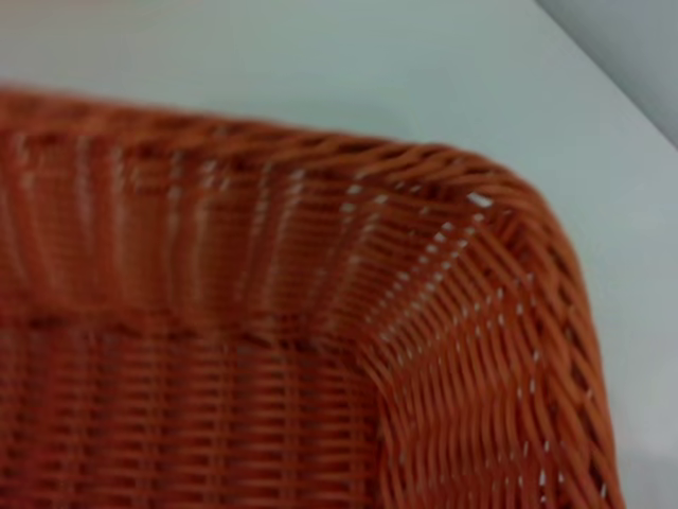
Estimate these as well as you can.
quick q: the spot at pixel (439, 59) under 6 inches from the cam? Return a boolean. false
How far does the camera sit from the spot at pixel (2, 478), in inches? about 8.0 inches
If you stretched a string from the spot at pixel (4, 338) straight to the spot at pixel (2, 478), how long would it be, in inches? about 1.8 inches
So how far is the spot at pixel (439, 59) from the spot at pixel (560, 162), in inches? about 3.4 inches
Is the spot at pixel (64, 55) out past 9 inches from the camera? Return a boolean. true
